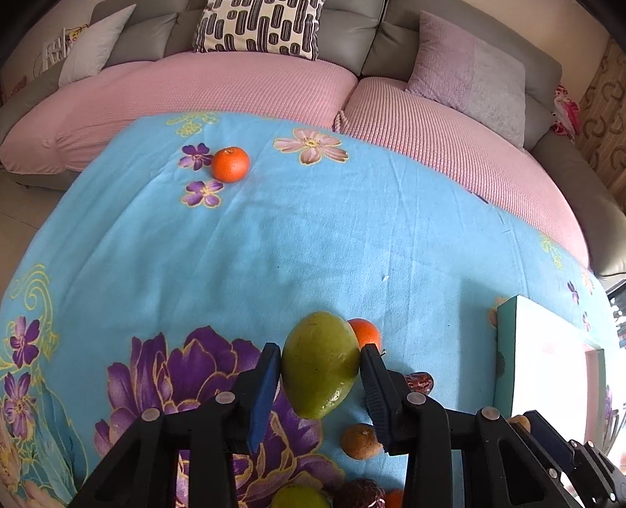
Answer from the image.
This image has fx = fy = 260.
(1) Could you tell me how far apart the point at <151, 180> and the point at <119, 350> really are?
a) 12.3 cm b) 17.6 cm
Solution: b
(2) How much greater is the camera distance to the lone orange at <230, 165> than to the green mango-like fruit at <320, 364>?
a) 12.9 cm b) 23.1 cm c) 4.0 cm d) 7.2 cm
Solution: a
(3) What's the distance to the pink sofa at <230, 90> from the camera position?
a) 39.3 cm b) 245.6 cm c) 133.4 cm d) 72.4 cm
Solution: a
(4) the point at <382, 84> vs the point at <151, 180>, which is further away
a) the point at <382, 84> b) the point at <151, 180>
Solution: a
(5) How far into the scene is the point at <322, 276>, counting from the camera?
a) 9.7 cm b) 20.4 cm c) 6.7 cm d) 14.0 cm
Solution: b
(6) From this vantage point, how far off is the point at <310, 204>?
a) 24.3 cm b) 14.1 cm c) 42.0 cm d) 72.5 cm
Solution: a
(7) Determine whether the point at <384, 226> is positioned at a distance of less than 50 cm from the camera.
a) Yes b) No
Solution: a
